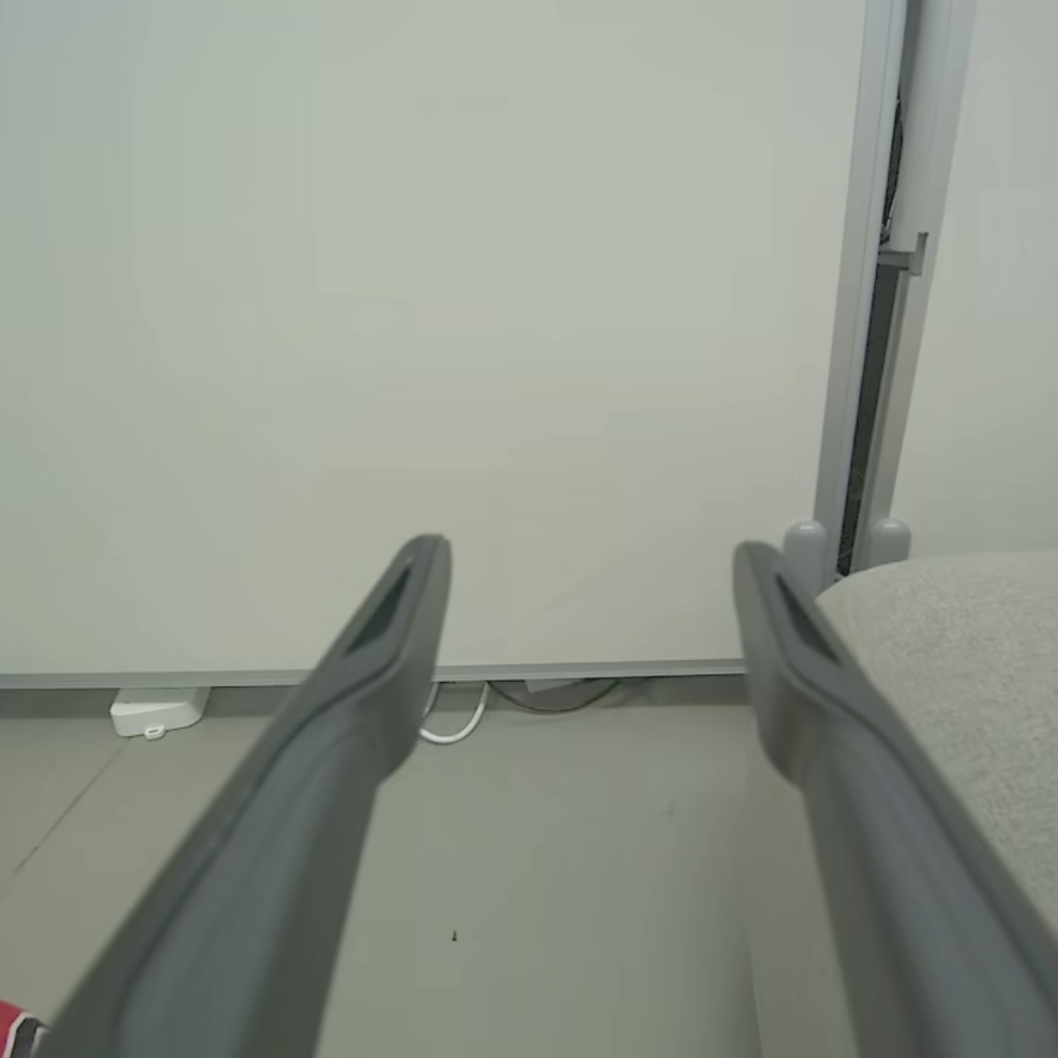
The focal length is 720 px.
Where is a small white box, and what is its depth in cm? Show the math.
Position in the image: (162, 710)
Edges: (110, 714), (203, 712)
Size in the image = sqrt((203 - 110)^2 + (714 - 712)^2) = 93 px
Physical size ≈ 10.0 cm
Distance from the camera = focal length * physical size / size in the image = 720 * 10.0 / 93 = 77.4 cm
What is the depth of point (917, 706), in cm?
31.7
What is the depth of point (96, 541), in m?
0.71
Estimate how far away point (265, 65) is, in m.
0.53
